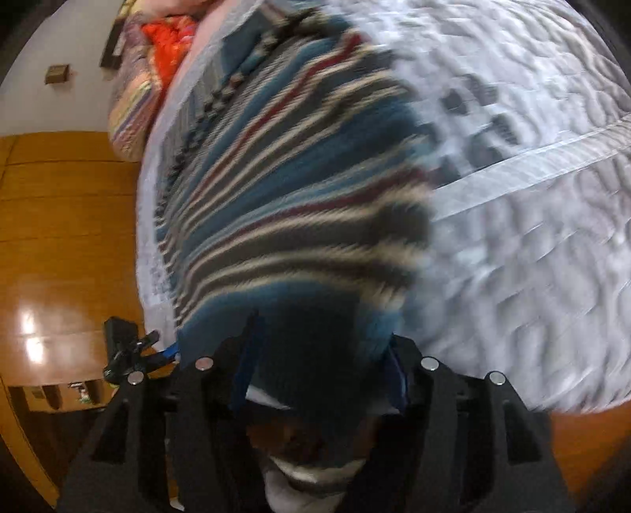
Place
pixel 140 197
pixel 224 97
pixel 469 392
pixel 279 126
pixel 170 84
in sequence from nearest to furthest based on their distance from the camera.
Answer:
pixel 469 392
pixel 279 126
pixel 224 97
pixel 170 84
pixel 140 197

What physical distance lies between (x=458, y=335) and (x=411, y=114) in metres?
0.120

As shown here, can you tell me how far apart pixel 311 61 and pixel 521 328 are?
0.734 ft

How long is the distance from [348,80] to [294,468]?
0.533 metres

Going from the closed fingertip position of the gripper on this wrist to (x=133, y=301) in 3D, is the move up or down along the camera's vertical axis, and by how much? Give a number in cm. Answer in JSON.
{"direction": "down", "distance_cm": 30.5}

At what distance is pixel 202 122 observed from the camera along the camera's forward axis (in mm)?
278

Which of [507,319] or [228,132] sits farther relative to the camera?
[228,132]

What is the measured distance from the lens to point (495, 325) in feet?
0.292

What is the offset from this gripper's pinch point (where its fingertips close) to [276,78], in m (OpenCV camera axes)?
(-0.040, -0.209, 0.052)

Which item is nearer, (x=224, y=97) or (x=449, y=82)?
(x=449, y=82)

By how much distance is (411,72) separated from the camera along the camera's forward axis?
10.8 cm

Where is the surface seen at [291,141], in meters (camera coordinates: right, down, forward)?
(-0.021, -0.095, 0.176)

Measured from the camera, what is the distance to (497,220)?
0.093 meters

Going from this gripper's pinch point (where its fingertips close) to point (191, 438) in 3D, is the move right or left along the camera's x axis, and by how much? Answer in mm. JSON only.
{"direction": "left", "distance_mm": 34}

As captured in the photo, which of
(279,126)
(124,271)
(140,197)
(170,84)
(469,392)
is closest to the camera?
(469,392)

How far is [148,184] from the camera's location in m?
0.742

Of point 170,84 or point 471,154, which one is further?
point 170,84

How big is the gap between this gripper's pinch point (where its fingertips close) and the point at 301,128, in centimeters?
14.4

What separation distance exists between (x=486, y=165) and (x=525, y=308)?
0.071 m

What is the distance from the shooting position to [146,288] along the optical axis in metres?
0.741

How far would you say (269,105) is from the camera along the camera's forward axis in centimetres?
19.2

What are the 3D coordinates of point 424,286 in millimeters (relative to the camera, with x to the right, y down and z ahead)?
(56, 13, 119)

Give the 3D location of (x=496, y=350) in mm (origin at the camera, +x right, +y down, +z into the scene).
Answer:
(83, 42, 86)

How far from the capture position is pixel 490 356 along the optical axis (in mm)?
88

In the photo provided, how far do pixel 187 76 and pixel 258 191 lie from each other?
62.5 cm

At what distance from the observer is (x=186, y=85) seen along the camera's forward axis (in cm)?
47.3

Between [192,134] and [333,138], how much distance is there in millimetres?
274
